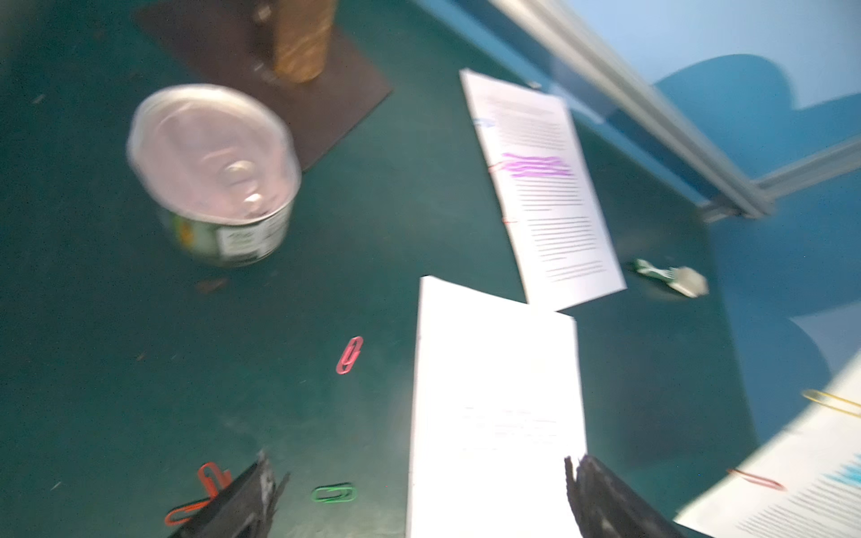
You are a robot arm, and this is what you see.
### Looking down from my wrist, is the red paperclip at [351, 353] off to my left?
Yes.

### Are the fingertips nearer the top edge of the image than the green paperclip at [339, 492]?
Yes.

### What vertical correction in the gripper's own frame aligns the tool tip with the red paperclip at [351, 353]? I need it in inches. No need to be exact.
Go 2 inches down.

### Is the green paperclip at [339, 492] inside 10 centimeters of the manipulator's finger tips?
No.

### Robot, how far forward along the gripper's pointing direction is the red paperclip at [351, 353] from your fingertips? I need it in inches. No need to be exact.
About 5 inches, forward only.

